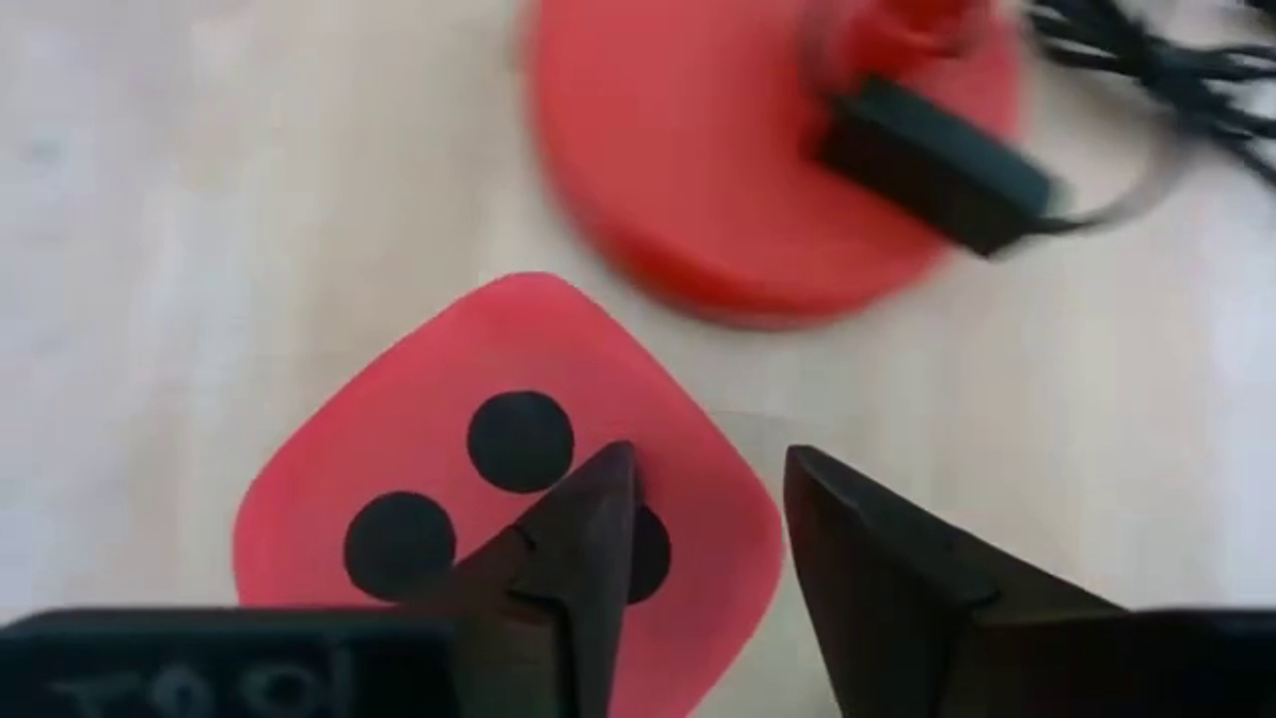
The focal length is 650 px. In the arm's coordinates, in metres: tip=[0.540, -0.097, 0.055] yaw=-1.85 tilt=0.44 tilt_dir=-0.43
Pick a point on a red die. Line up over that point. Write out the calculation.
Red die: at (521, 381)
Going straight down, the gripper lands at: (695, 464)
Offset right in the image: about -0.033 m
Offset up in the image: about 0.016 m
Image right, in the arm's axes = (cos(yaw), sin(yaw)) = (cos(-1.85), sin(-1.85)) = (-0.276, -0.961)
Image up, in the arm's axes = (-sin(yaw), cos(yaw)) = (0.961, -0.276)
Move = offset right * image right + offset up * image up = -0.033 * (-0.276, -0.961) + 0.016 * (0.961, -0.276) = (0.024, 0.027) m
Goal = tip + move = (0.540, -0.097) + (0.024, 0.027) = (0.564, -0.070) m
Distance to move = sqrt(0.024^2 + 0.027^2) = 0.036 m
Lined up before the move (within 0.02 m)? 0.036 >= 0.02, so no
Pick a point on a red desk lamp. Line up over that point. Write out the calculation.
Red desk lamp: at (680, 102)
Going straight down, the gripper lands at: (695, 464)
Offset right in the image: about -0.002 m
Offset up in the image: about 0.074 m
Image right, in the arm's axes = (cos(yaw), sin(yaw)) = (cos(-1.85), sin(-1.85)) = (-0.276, -0.961)
Image up, in the arm's axes = (-sin(yaw), cos(yaw)) = (0.961, -0.276)
Move = offset right * image right + offset up * image up = -0.002 * (-0.276, -0.961) + 0.074 * (0.961, -0.276) = (0.072, -0.019) m
Goal = tip + move = (0.540, -0.097) + (0.072, -0.019) = (0.612, -0.116) m
Distance to move = sqrt(0.072^2 + (-0.019)^2) = 0.074 m
Lined up before the move (within 0.02 m)? 0.074 >= 0.02, so no
